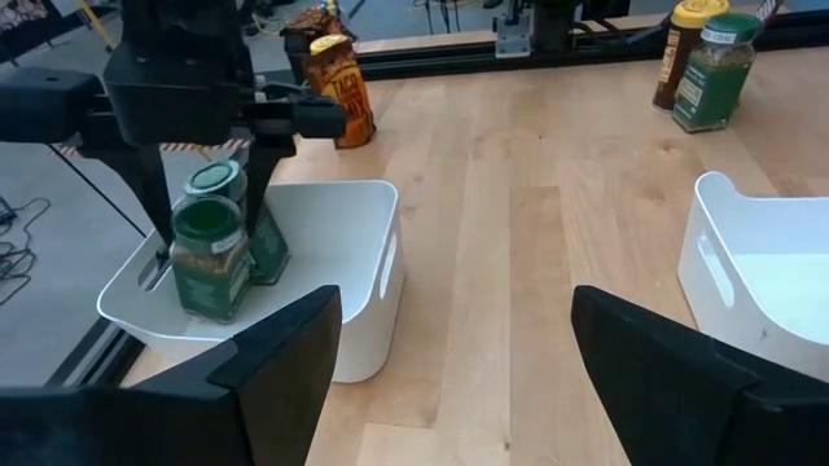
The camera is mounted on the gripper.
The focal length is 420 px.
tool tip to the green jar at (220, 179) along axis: 21.1 cm.
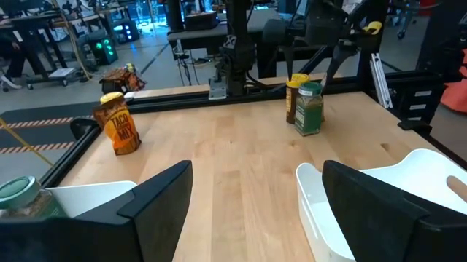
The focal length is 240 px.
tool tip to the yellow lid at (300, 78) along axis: 41.4 cm.
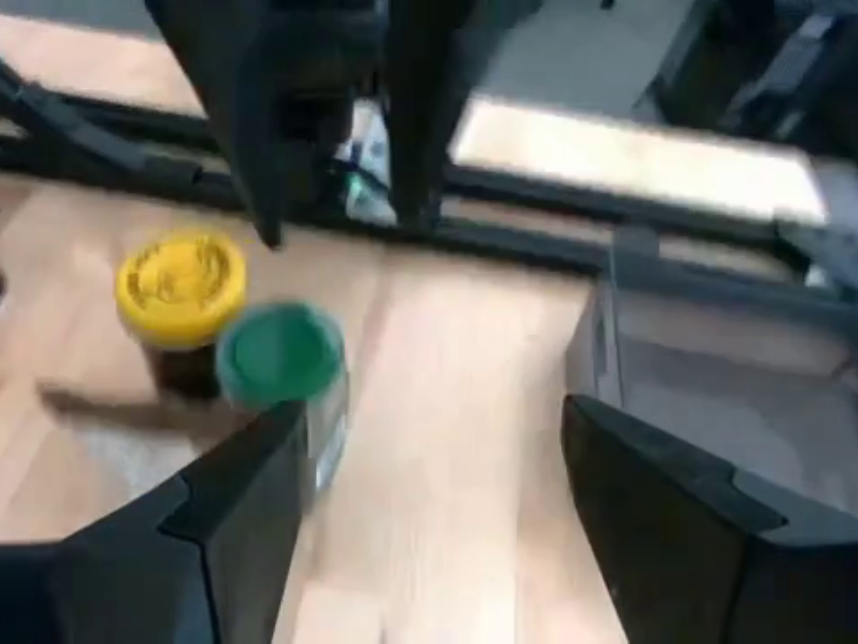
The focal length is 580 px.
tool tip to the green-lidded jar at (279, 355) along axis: 8.3 cm.
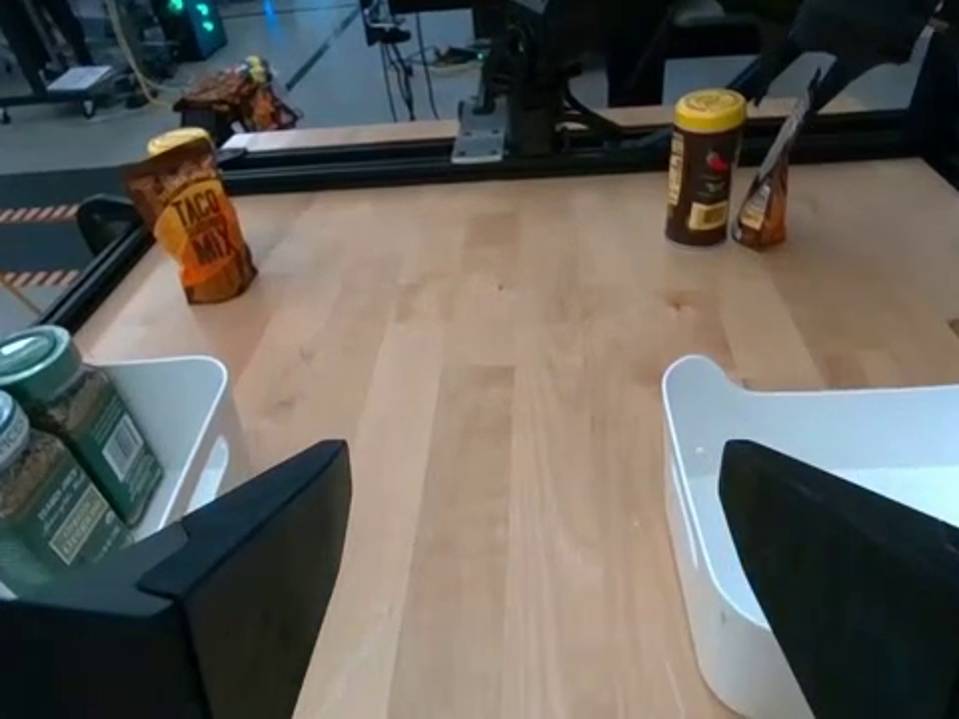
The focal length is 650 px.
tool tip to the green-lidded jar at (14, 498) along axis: 13.5 cm.
